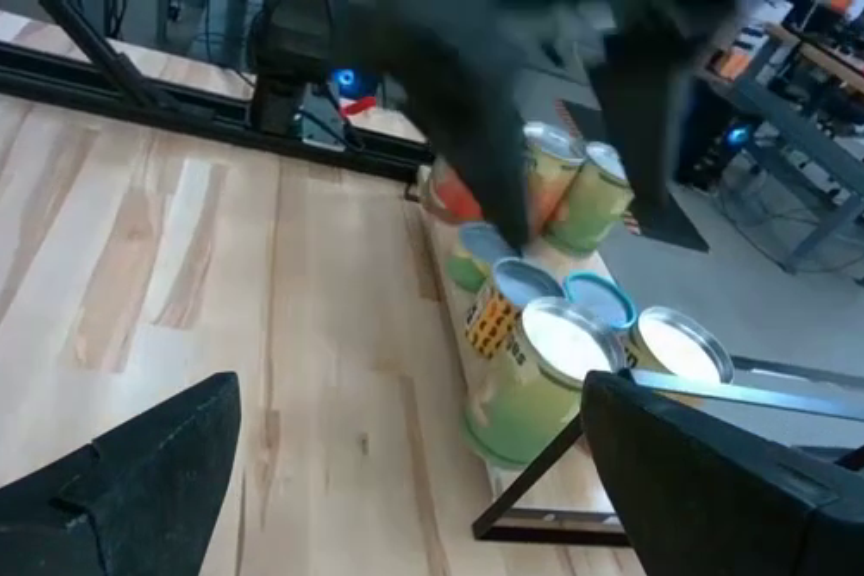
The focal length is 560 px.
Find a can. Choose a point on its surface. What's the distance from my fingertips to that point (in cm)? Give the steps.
Where the fingertips would meet: pixel (425, 403), depth ≈ 10.9 cm
Can: pixel (561, 345), depth ≈ 33.3 cm
Ahead = object depth - fingertip depth = 33.3 - 10.9 = 22.4 cm
Right of the fingertips ≈ 10.2 cm
Down from the fingertips ≈ 0.4 cm
Total distance = sqrt(ahead^2 + right^2 + down^2) = sqrt(22.4^2 + 10.2^2 + 0.4^2) = 24.6 cm
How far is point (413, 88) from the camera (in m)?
0.186
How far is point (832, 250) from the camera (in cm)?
291.7
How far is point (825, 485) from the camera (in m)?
0.063
